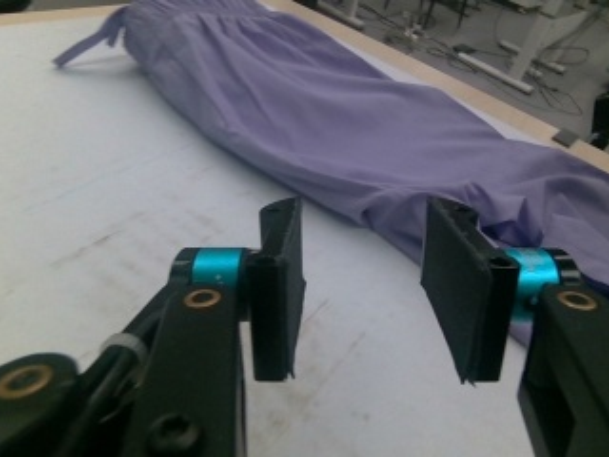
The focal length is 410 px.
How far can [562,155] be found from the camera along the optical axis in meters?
0.327

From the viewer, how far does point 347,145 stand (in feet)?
0.943

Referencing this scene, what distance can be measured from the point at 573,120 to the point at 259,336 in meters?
2.646

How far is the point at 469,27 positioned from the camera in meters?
3.119

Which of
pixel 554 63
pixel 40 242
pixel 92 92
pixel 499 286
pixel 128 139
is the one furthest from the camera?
pixel 554 63

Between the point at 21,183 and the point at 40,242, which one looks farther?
the point at 21,183

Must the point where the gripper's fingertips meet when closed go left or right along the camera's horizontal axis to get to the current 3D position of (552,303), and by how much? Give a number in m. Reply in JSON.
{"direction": "right", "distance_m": 0.026}

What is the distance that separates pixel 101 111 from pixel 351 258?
0.623 feet

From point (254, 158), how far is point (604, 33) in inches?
160.62

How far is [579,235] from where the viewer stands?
229mm

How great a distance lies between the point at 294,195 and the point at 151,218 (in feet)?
0.266

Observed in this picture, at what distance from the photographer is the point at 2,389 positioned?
0.181 feet

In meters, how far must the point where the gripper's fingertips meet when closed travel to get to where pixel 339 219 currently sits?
0.129

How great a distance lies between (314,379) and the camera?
16.7cm

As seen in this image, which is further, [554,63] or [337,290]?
[554,63]

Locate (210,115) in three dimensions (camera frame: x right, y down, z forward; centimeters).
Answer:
(-5.8, -7.0, 26.0)

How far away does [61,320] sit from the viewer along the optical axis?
0.166 metres

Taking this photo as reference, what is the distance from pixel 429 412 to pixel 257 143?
169 millimetres

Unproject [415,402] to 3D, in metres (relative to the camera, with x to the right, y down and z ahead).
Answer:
(0.046, 0.072, 0.168)

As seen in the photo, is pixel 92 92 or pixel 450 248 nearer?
pixel 450 248

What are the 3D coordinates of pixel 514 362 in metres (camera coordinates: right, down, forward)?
(0.101, 0.064, 0.191)

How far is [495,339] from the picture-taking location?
0.255ft

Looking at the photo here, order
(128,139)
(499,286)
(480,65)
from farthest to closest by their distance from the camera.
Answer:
(480,65) → (128,139) → (499,286)

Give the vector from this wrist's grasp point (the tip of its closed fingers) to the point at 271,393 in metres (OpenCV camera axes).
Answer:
(-0.029, 0.056, 0.047)

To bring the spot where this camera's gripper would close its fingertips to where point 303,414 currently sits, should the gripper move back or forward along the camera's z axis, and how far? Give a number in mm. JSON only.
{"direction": "forward", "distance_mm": 44}

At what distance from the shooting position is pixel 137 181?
9.17 inches

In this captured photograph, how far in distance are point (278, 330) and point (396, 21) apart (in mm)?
3205
